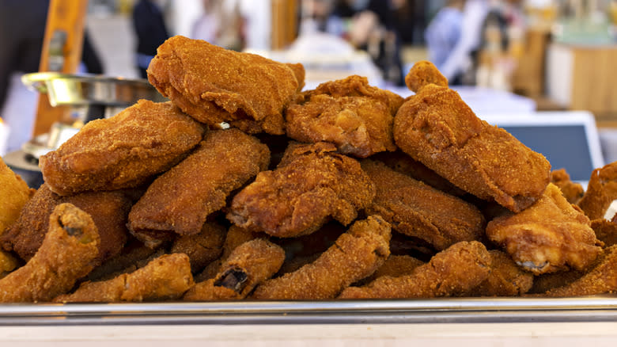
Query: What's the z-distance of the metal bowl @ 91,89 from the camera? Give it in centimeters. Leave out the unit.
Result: 102.4
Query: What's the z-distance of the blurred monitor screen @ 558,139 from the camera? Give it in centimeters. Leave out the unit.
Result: 123.2
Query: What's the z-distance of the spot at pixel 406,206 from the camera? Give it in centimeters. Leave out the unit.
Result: 81.5
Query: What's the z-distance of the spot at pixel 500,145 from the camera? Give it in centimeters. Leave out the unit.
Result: 81.1
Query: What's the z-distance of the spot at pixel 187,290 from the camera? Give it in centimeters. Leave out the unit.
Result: 74.1
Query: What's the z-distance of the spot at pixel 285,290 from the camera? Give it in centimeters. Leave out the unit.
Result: 75.2
